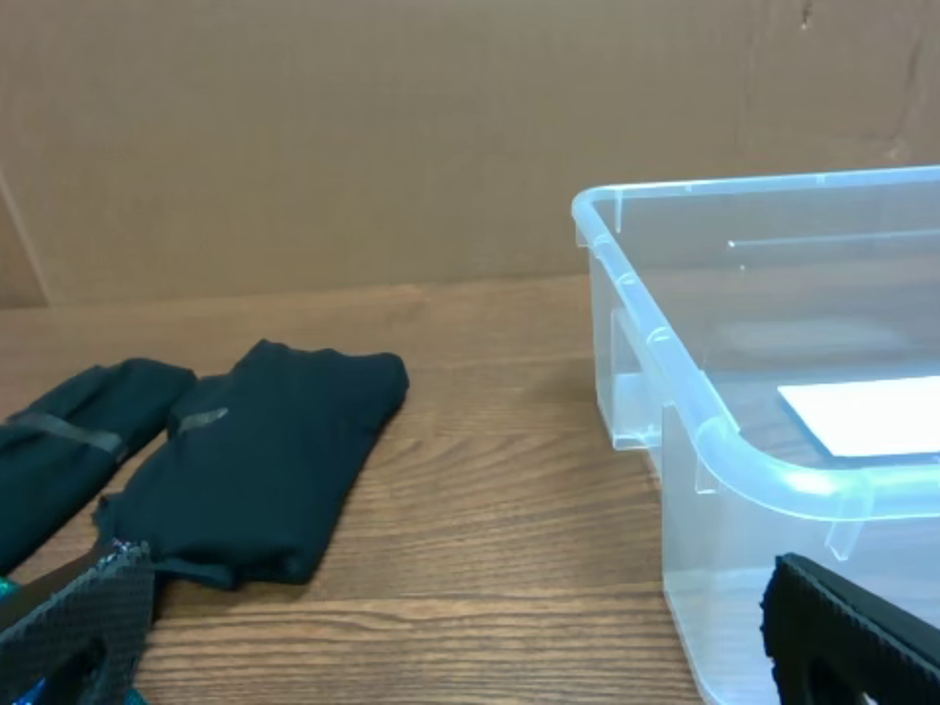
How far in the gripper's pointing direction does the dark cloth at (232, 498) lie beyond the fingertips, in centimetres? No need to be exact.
Looks like 18 centimetres.

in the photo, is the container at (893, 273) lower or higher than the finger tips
In the photo, the container at (893, 273) appears higher than the finger tips.

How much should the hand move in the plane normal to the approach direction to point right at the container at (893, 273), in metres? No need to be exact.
You'd move 0.27 metres right and 0.06 metres down.

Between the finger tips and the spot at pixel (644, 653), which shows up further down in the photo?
The spot at pixel (644, 653) is further down in the photo.

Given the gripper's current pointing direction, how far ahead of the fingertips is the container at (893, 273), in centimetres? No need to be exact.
31 centimetres forward.

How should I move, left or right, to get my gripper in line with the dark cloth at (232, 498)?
Left, I think.

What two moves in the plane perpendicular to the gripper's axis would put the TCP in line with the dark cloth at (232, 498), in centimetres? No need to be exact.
Go 11 centimetres left and 13 centimetres down.

